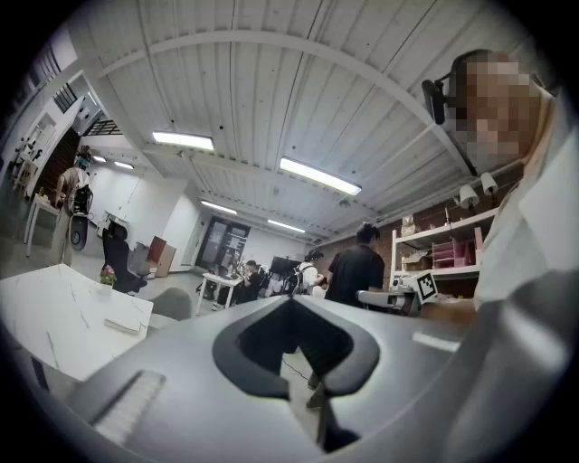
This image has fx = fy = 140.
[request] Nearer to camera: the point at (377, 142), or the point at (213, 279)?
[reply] the point at (377, 142)
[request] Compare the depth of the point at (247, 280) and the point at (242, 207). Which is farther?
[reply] the point at (242, 207)
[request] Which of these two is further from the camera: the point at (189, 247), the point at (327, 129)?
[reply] the point at (189, 247)
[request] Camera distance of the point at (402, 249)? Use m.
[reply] 2.05 m
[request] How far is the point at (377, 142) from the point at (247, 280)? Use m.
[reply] 3.29 m
